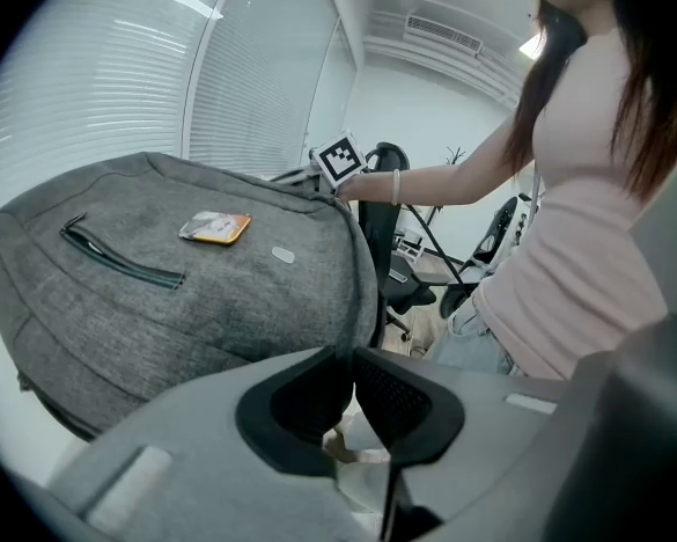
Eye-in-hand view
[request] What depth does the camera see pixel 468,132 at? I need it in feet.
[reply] 5.6
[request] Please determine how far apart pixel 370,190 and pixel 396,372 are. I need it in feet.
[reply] 1.0
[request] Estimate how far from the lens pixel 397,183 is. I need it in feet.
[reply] 0.9
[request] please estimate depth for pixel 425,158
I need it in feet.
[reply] 6.8
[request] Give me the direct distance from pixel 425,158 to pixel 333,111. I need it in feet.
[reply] 4.7
